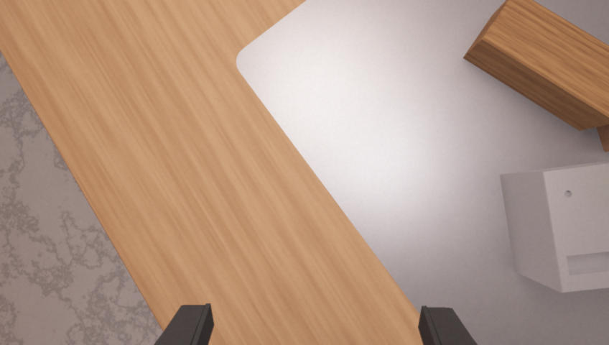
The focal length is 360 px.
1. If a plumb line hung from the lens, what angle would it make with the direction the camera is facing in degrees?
~5°.
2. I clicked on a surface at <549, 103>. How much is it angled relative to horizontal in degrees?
~90°.
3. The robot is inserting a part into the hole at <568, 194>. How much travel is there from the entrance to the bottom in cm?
~0.3 centimetres.
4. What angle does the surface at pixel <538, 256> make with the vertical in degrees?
~0°.
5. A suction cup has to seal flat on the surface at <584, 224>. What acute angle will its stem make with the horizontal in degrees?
~90°.
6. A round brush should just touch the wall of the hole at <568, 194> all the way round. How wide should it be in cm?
~0.4 centimetres.
